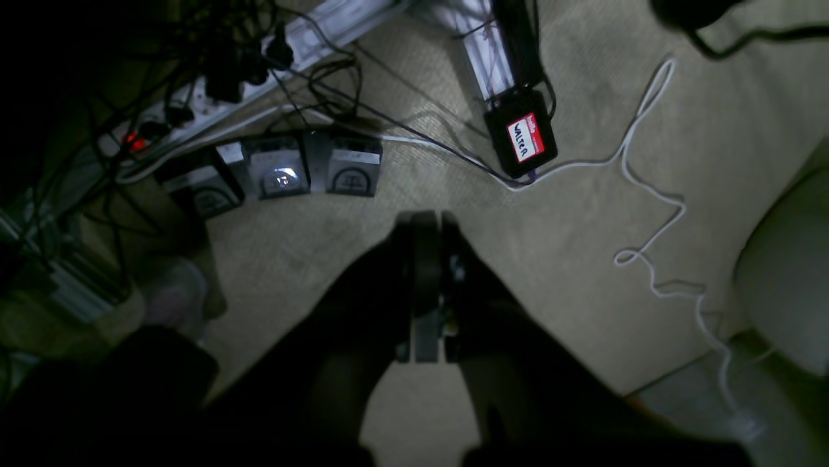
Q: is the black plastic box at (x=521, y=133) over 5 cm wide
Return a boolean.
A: true
